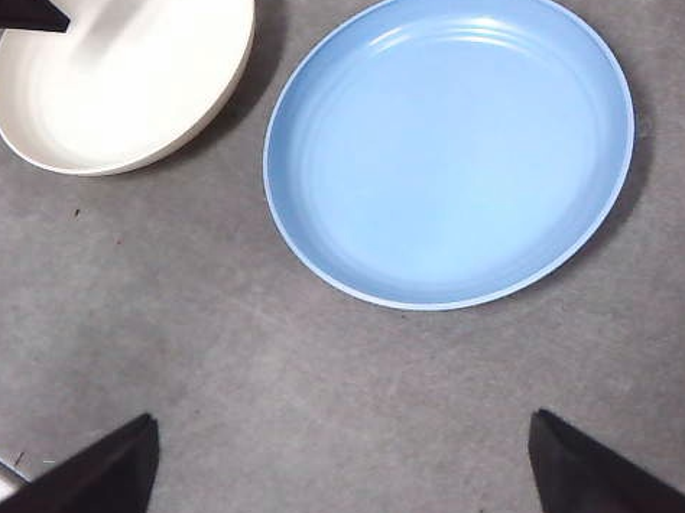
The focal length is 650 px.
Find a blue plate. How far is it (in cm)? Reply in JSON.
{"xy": [450, 140], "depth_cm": 37.2}
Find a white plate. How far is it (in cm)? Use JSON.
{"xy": [103, 97], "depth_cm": 45.4}
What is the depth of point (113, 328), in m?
0.40
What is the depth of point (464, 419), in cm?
32.6
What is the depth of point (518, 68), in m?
0.38
